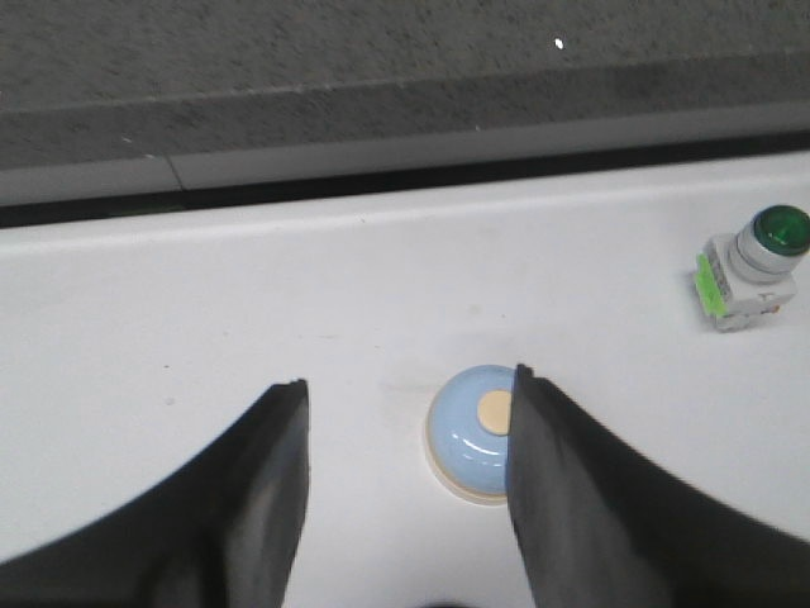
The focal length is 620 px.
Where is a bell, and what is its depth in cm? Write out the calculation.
Position in the image: (471, 430)
Edges: (463, 496), (471, 367)
Size in the image = sqrt((471 - 463)**2 + (496 - 367)**2) = 129 px
Physical size ~ 5.8 cm
Distance from the camera = focal length * physical size / size in the image = 620 * 5.8 / 129 = 27.9 cm
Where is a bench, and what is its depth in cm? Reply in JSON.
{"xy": [191, 304], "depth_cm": 34.1}
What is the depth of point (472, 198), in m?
0.376
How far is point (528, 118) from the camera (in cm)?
32.2
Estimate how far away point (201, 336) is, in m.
0.332
